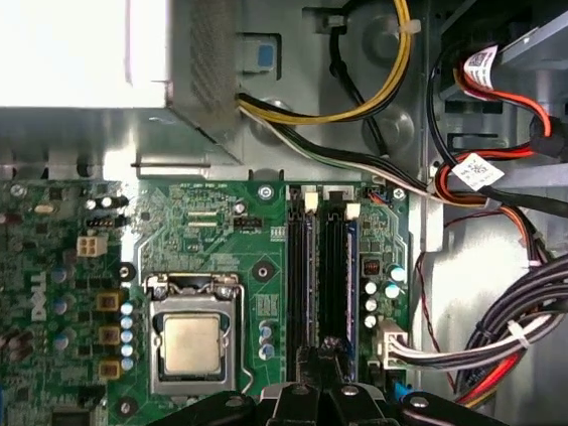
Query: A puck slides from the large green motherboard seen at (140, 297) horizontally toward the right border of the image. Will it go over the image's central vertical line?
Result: yes
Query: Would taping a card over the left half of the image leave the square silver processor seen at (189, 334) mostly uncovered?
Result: no
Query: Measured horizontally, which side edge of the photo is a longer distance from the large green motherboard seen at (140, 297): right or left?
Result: right
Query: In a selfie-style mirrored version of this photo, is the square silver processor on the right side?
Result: yes
